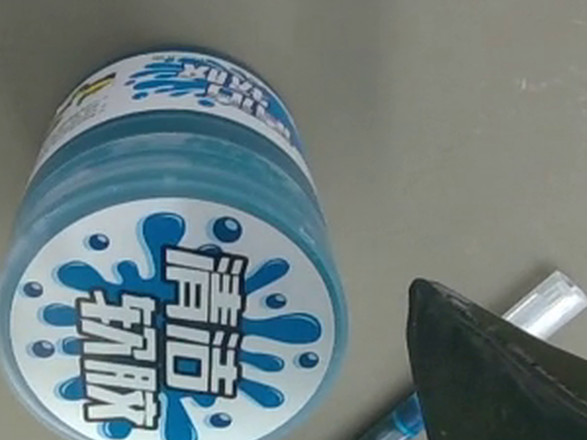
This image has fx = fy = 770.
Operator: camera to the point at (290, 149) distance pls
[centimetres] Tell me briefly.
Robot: About 15.5 cm from the camera.
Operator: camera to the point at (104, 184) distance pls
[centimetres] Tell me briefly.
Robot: About 12.3 cm from the camera.
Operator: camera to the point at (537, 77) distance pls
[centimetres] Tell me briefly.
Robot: About 19.5 cm from the camera.
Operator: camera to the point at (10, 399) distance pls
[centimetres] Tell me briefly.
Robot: About 22.8 cm from the camera.
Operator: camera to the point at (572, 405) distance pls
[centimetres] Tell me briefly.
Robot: About 9.2 cm from the camera.
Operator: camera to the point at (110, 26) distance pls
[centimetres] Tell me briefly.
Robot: About 17.4 cm from the camera.
